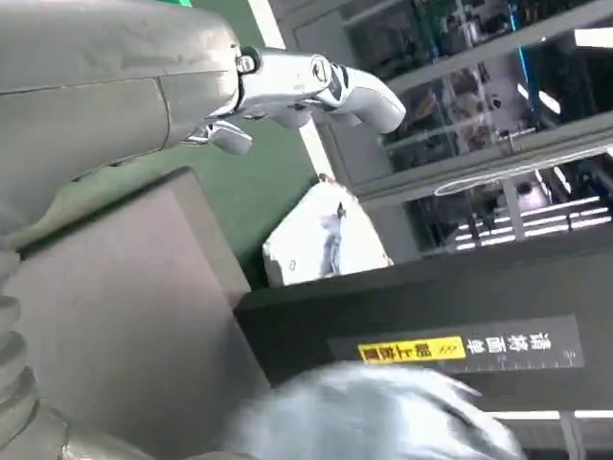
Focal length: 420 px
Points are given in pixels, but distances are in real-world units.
- I want to know how far the point at column 497, row 300 is from the point at column 589, row 396. Use a full sentence.
- From the point at column 497, row 300 to the point at column 589, row 396 it is 11.8 cm.
- Which of the two, the point at column 561, row 270 or the point at column 238, row 403, is further from the camera? Use a full sentence.
- Checking the point at column 561, row 270 against the point at column 238, row 403, the farther from the camera turns out to be the point at column 238, row 403.
- How far is the point at column 449, row 286 from where the picture was taken? Use a full sentence.
- The point at column 449, row 286 appears at a camera distance of 35.7 cm.
